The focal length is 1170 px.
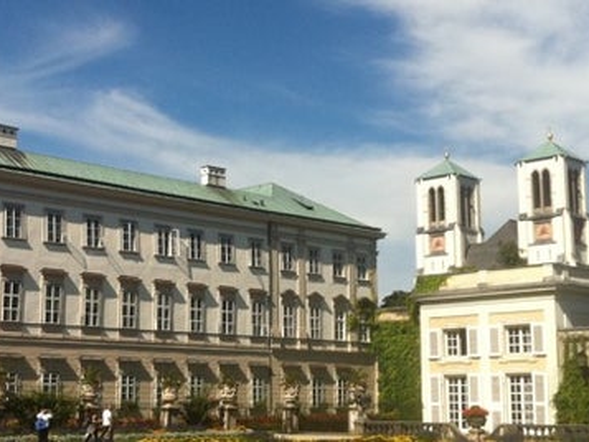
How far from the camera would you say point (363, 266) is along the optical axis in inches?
2610

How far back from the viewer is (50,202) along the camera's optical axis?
51664 mm

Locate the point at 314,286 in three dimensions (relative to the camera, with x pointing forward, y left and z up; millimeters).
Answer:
(63041, -1057, -3499)

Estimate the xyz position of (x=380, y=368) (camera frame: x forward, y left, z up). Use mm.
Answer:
(62565, -4555, -7853)

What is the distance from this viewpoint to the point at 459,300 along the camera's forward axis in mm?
54696

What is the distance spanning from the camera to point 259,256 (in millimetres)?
60661

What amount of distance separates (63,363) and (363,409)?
1478 cm

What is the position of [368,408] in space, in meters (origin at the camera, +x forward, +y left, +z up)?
(60.32, -3.80, -9.60)

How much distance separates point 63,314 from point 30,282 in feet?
7.12

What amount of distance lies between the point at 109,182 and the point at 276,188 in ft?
51.1

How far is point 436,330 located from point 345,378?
9.27 m

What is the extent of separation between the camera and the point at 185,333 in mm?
56105

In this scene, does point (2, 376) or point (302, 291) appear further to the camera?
point (302, 291)

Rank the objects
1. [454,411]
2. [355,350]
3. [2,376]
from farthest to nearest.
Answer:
[355,350] > [454,411] > [2,376]

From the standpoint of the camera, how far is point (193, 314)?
186 feet

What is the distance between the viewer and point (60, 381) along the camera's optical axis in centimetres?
5059

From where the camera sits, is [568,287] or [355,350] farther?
[355,350]

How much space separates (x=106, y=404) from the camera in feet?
169

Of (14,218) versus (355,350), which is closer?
(14,218)

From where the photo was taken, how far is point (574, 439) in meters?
40.9

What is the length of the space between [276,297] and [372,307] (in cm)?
651

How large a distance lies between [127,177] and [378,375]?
56.6ft

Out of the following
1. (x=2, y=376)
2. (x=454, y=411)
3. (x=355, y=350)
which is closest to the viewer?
(x=2, y=376)
